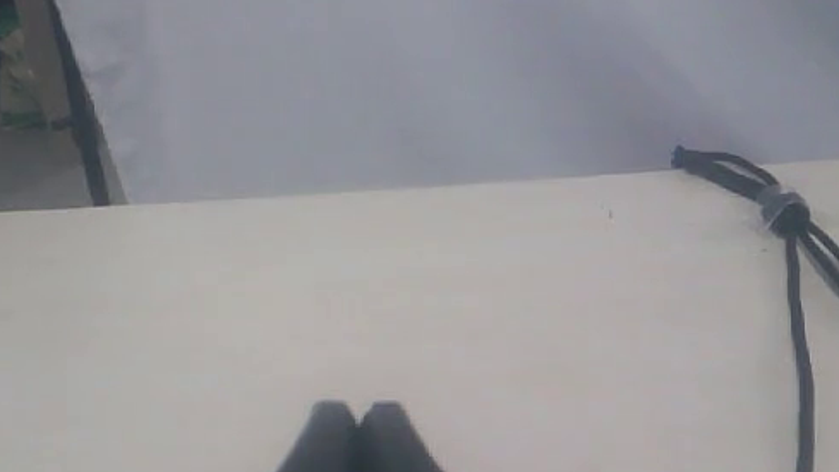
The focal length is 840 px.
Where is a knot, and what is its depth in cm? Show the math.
Pixel: (786, 213)
Endpoints: (760, 211), (808, 211)
Span in pixels = 808 - 760 = 48 px
Actual span ~ 3.0 cm
Distance from the camera = focal length * actual span / span in pixels = 840 * 3.0 / 48 = 52.5 cm
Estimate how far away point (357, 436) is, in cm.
10.5
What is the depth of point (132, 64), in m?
0.733
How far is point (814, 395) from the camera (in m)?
0.426
